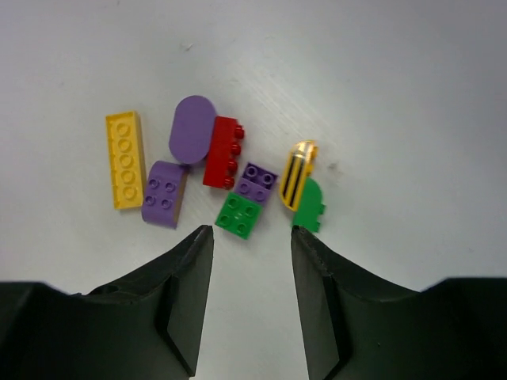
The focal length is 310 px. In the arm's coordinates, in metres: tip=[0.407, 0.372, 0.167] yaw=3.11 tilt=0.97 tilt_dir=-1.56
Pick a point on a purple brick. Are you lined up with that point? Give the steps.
Purple brick: at (166, 184)
Going straight down, the gripper lands at: (264, 228)
Gap right in the image: about -0.088 m
Gap up in the image: about 0.041 m
Image right, in the arm's axes = (cos(yaw), sin(yaw)) = (cos(3.11), sin(3.11)) = (-1.000, 0.032)
Image up, in the arm's axes = (-sin(yaw), cos(yaw)) = (-0.032, -1.000)
Move = gap right * image right + gap up * image up = -0.088 * (-1.000, 0.032) + 0.041 * (-0.032, -1.000) = (0.087, -0.044) m
Target = tip + move = (0.407, 0.372) + (0.087, -0.044) = (0.494, 0.328) m
Length of the move = sqrt(0.087^2 + (-0.044)^2) = 0.097 m
Lined up (within 0.02 m)? 0.097 >= 0.02, so no
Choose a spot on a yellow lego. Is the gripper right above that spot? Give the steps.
Yellow lego: at (122, 126)
Going straight down, the gripper lands at: (264, 228)
Gap right in the image: about -0.140 m
Gap up in the image: about 0.102 m
Image right, in the arm's axes = (cos(yaw), sin(yaw)) = (cos(3.11), sin(3.11)) = (-1.000, 0.032)
Image up, in the arm's axes = (-sin(yaw), cos(yaw)) = (-0.032, -1.000)
Move = gap right * image right + gap up * image up = -0.140 * (-1.000, 0.032) + 0.102 * (-0.032, -1.000) = (0.137, -0.106) m
Target = tip + move = (0.407, 0.372) + (0.137, -0.106) = (0.544, 0.266) m
Length of the move = sqrt(0.137^2 + (-0.106)^2) = 0.173 m
Lined up (within 0.02 m)? 0.173 >= 0.02, so no
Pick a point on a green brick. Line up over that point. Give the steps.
Green brick: at (238, 215)
Going straight down, the gripper lands at: (264, 228)
Gap right in the image: about -0.020 m
Gap up in the image: about 0.011 m
Image right, in the arm's axes = (cos(yaw), sin(yaw)) = (cos(3.11), sin(3.11)) = (-1.000, 0.032)
Image up, in the arm's axes = (-sin(yaw), cos(yaw)) = (-0.032, -1.000)
Move = gap right * image right + gap up * image up = -0.020 * (-1.000, 0.032) + 0.011 * (-0.032, -1.000) = (0.020, -0.012) m
Target = tip + move = (0.407, 0.372) + (0.020, -0.012) = (0.427, 0.360) m
Length of the move = sqrt(0.020^2 + (-0.012)^2) = 0.023 m
Already lined up (within 0.02 m)? 0.023 >= 0.02, so no
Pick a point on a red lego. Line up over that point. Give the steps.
Red lego: at (227, 132)
Going straight down, the gripper lands at: (264, 228)
Gap right in the image: about -0.030 m
Gap up in the image: about 0.084 m
Image right, in the arm's axes = (cos(yaw), sin(yaw)) = (cos(3.11), sin(3.11)) = (-1.000, 0.032)
Image up, in the arm's axes = (-sin(yaw), cos(yaw)) = (-0.032, -1.000)
Move = gap right * image right + gap up * image up = -0.030 * (-1.000, 0.032) + 0.084 * (-0.032, -1.000) = (0.027, -0.085) m
Target = tip + move = (0.407, 0.372) + (0.027, -0.085) = (0.434, 0.287) m
Length of the move = sqrt(0.027^2 + (-0.085)^2) = 0.089 m
Already lined up (within 0.02 m)? 0.089 >= 0.02, so no
